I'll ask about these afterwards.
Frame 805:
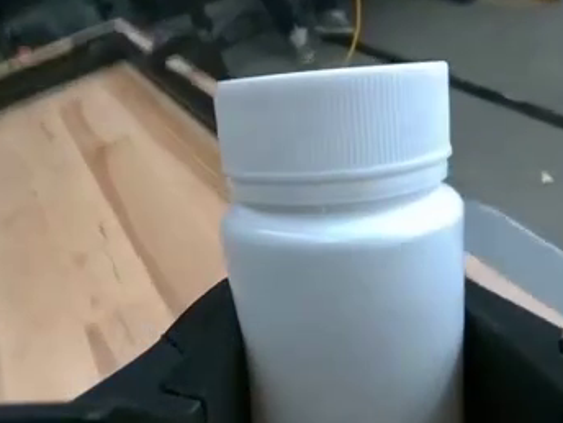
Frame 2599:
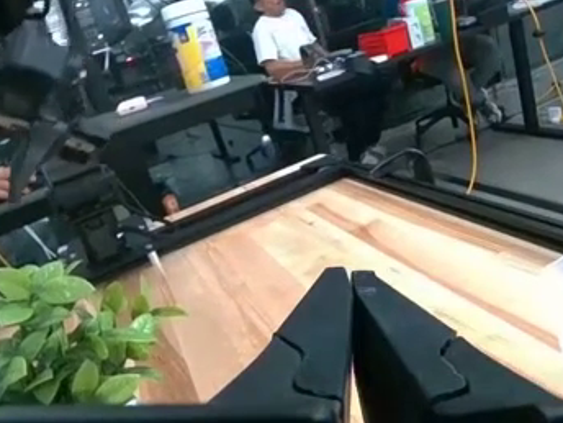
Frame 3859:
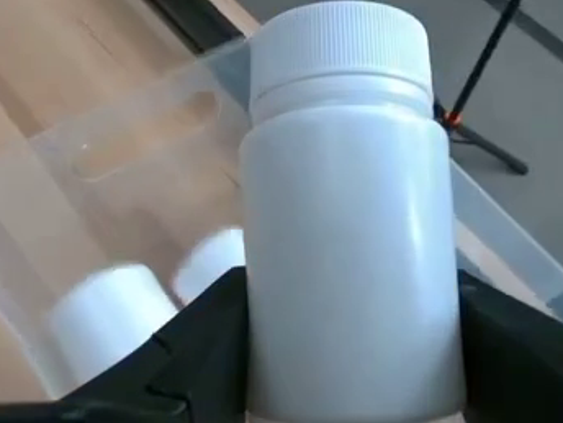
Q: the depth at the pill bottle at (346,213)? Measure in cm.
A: Approximately 9 cm
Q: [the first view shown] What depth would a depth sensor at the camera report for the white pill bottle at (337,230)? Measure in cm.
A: Approximately 7 cm
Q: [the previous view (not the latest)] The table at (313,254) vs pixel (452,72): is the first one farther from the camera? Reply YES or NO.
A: NO
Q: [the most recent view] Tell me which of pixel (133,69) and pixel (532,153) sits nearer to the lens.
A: Pixel (133,69)
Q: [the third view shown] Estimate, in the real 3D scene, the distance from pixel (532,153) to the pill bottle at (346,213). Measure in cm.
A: Approximately 139 cm
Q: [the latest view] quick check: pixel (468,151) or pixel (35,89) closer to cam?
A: Pixel (35,89)
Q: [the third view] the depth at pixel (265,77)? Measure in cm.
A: Approximately 10 cm
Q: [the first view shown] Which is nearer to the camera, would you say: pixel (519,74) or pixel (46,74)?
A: Pixel (46,74)
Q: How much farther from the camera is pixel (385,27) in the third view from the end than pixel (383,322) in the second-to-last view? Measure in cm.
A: 260 cm
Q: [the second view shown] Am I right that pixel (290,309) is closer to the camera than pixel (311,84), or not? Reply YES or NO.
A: YES
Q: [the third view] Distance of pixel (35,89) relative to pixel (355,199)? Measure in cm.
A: Approximately 23 cm
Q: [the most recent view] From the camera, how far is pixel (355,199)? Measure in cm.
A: Approximately 9 cm
